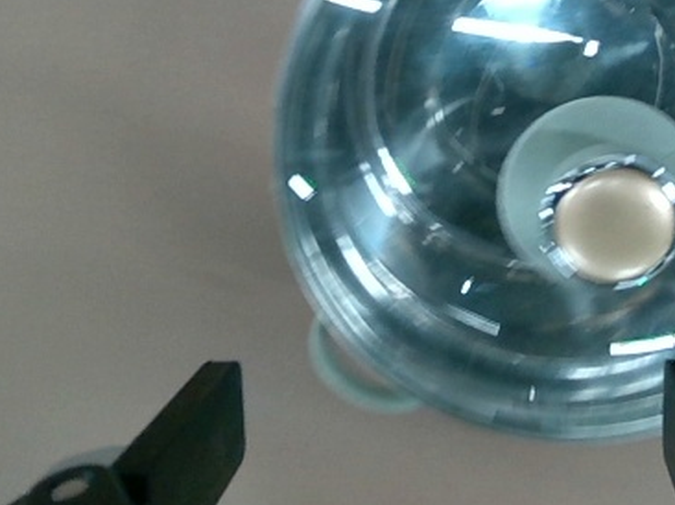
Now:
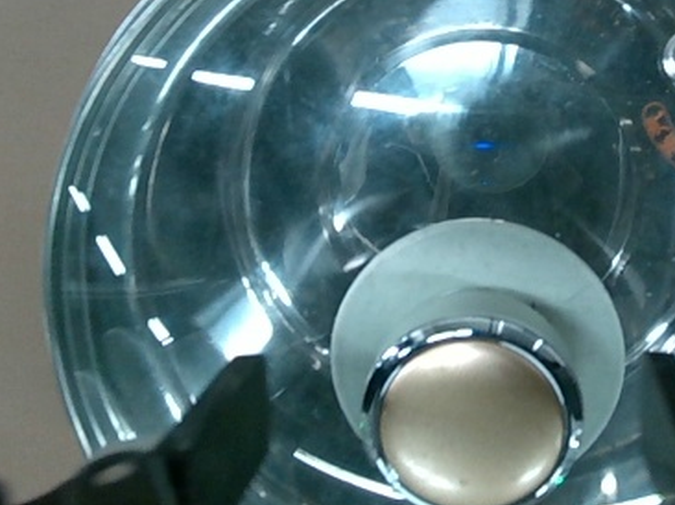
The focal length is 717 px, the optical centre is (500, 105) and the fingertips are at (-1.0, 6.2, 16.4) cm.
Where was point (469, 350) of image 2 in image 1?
[614, 176]
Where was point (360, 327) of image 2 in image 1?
[527, 169]
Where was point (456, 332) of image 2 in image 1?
[604, 165]
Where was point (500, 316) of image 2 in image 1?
[634, 153]
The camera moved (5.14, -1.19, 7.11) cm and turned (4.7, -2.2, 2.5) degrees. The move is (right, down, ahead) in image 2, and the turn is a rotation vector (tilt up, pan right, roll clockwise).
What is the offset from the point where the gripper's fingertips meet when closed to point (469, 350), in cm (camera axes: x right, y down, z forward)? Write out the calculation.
In image 1: (614, 176)
Lens distortion: small
Without the rotation = (614, 176) rotated by (-4.7, 2.2, -2.5) degrees = (648, 231)
Shift in x = 648 - 469 = 179 px
Pixels from centre = 648 - 500 = 148 px
Depth = (focal length * move right - pixels from centre * move ahead) / shift = (717 * 5.14 - 148 * 7.11) / 179 = (3685.38 - 1052.28) / 179 = 2633.1 / 179 = 14.7 cm
Right of the camera = (x - centre x) * depth / focal length = (469 - 500) * 14.7 / 717 = -0.6 cm
Down from the camera = (y - centre y) * depth / focal length = (350 - 105) * 14.7 / 717 = 5.0 cm
From the fingertips = (right, down, depth) - fingertips = (-0.6, 5.0, 14.7) - (-1.0, 6.2, 16.4) = (0.4, -1.2, -1.7) cm
Between the fingers? maybe
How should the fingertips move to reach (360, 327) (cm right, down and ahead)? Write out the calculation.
In image 1: (527, 169)
Lens distortion: small
Without the rotation = (527, 169) rotated by (-4.7, 2.2, -2.5) degrees = (559, 227)
Shift in x = 559 - 360 = 199 px
Pixels from centre = 559 - 500 = 59 px
Depth = (focal length * move right - pixels from centre * move ahead) / shift = (717 * 5.14 - 59 * 7.11) / 199 = (3685.38 - 419.49) / 199 = 3265.89 / 199 = 16.4 cm
Right of the camera = (x - centre x) * depth / focal length = (360 - 500) * 16.4 / 717 = -3.2 cm
Down from the camera = (y - centre y) * depth / focal length = (327 - 105) * 16.4 / 717 = 5.1 cm
From the fingertips = (right, down, depth) - fingertips = (-3.2, 5.1, 16.4) - (-1.0, 6.2, 16.4) = (-2.2, -1.1, 0.0) cm
Between the fingers? maybe
